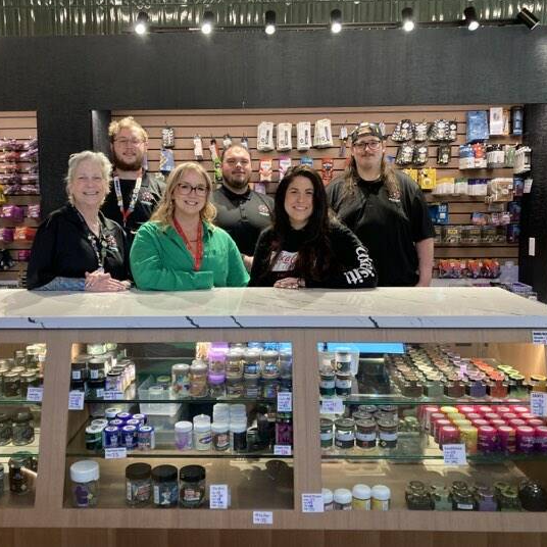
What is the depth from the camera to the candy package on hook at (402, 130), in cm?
487.1
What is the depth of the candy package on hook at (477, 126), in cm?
484.4
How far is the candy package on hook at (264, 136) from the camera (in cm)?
489.1
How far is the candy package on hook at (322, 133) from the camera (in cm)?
485.2
